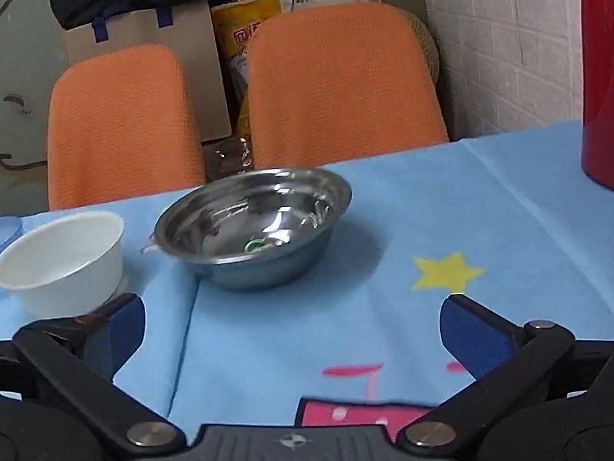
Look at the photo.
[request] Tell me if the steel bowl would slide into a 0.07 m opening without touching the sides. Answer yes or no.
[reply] no
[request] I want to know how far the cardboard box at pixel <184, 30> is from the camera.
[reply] 1.155 m
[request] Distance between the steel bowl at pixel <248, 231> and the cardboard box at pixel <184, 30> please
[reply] 0.921 m
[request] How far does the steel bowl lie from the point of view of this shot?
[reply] 0.375 m
